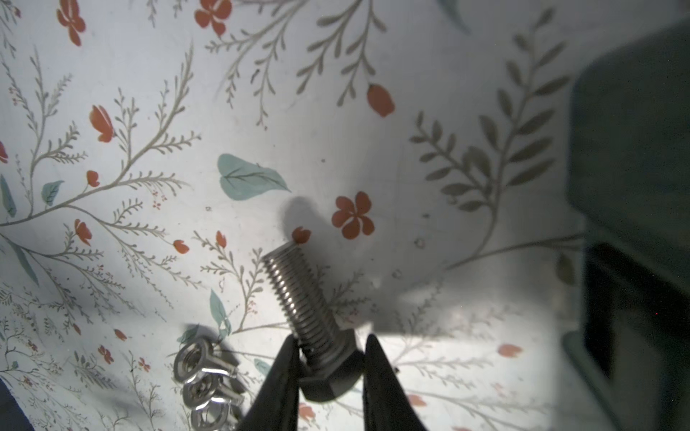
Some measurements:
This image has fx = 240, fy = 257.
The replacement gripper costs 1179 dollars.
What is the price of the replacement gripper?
The replacement gripper costs 1179 dollars.

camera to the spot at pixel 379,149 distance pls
7.8 centimeters.

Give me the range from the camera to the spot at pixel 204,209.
11.0 centimeters.

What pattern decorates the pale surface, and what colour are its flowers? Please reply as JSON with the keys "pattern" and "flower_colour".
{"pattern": "floral with leafy branches", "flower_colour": "orange-red"}

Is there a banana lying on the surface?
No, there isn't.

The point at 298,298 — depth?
8.4 centimeters.

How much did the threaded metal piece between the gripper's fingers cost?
Can't tell from the photo.

